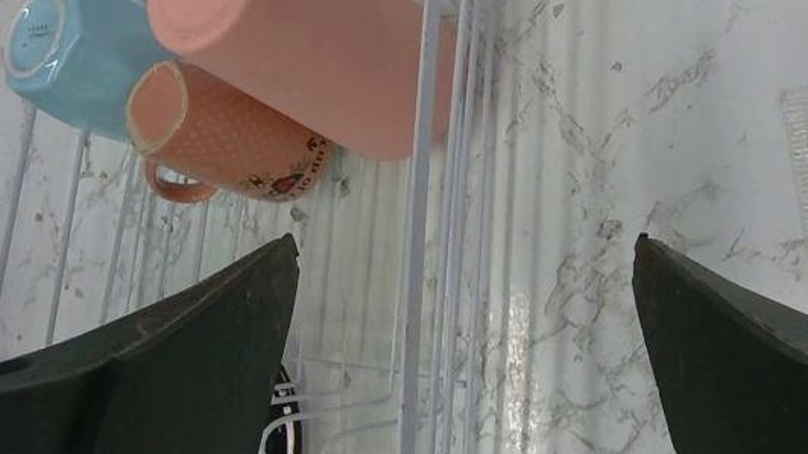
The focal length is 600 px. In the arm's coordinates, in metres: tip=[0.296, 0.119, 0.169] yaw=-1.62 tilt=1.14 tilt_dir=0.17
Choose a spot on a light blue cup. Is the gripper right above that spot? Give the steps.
Light blue cup: pixel (81, 47)
Spot straight below the gripper: (601, 278)
Gap right in the image: about -0.216 m
Gap up in the image: about 0.109 m
Image right, in the arm's axes = (cos(yaw), sin(yaw)) = (cos(-1.62), sin(-1.62)) = (-0.049, -0.999)
Image up, in the arm's axes = (-sin(yaw), cos(yaw)) = (0.999, -0.049)
Move = gap right * image right + gap up * image up = -0.216 * (-0.049, -0.999) + 0.109 * (0.999, -0.049) = (0.119, 0.210) m
New position = tip + move = (0.296, 0.119) + (0.119, 0.210) = (0.415, 0.329) m
Length of the move = sqrt(0.119^2 + 0.210^2) = 0.241 m
Lined up (within 0.02 m)? 0.241 >= 0.02, so no
